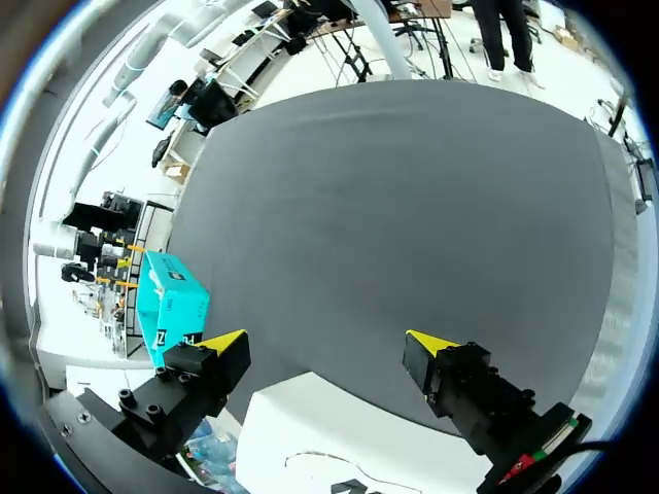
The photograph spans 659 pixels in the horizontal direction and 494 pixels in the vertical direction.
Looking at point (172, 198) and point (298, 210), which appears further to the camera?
point (172, 198)

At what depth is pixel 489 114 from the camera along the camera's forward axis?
0.267 m

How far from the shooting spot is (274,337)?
0.413 m

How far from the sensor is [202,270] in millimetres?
621

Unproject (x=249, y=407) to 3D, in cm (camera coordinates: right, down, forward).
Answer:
(-11.1, 22.0, 23.7)

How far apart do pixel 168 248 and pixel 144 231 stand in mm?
2455

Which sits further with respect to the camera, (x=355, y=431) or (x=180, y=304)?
(x=180, y=304)

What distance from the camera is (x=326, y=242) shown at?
395mm

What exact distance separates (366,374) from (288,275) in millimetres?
236

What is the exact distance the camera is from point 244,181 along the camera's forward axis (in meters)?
0.591

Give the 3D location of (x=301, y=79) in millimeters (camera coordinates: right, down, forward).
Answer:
(-319, -2083, 2003)

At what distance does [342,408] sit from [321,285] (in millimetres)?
212

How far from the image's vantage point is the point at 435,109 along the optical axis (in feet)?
1.083

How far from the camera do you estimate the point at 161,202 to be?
98.45 inches

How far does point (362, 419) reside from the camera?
0.790 ft

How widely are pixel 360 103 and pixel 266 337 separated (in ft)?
1.894

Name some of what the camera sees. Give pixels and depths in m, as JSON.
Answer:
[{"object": "teal box", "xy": [170, 309], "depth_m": 0.461}]

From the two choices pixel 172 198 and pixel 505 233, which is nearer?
pixel 505 233
